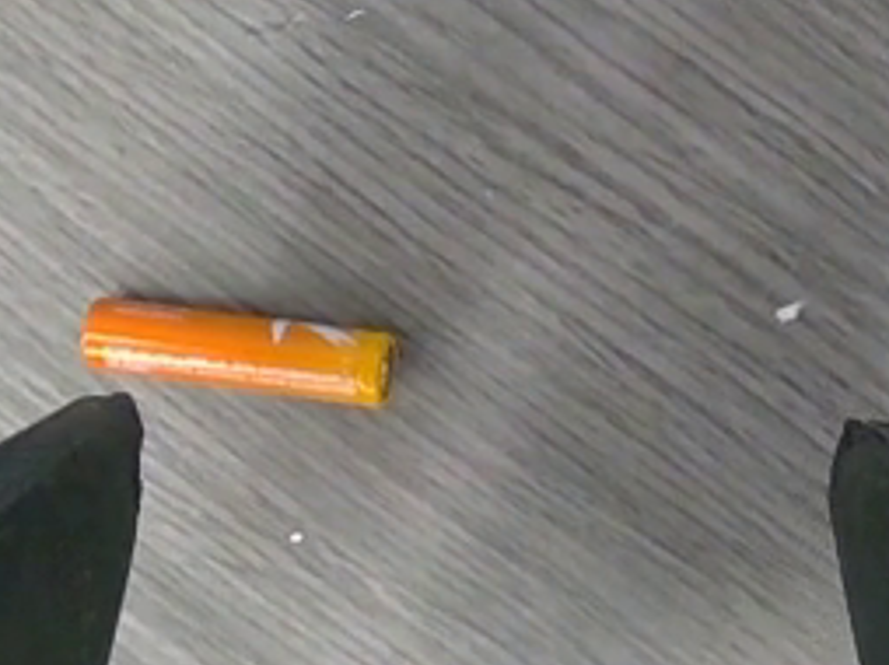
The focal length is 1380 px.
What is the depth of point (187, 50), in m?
0.186
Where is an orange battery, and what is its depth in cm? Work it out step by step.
Position in the image: (243, 355)
Endpoints: (81, 329), (393, 371)
Size in pixels = sqrt((393 - 81)^2 + (371 - 329)^2) = 315 px
Real size ≈ 4.4 cm
Depth = focal length * real size / size in pixels = 1380 * 4.4 / 315 = 19.3 cm
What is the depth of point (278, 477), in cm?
19.7
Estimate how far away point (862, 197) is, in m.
0.176
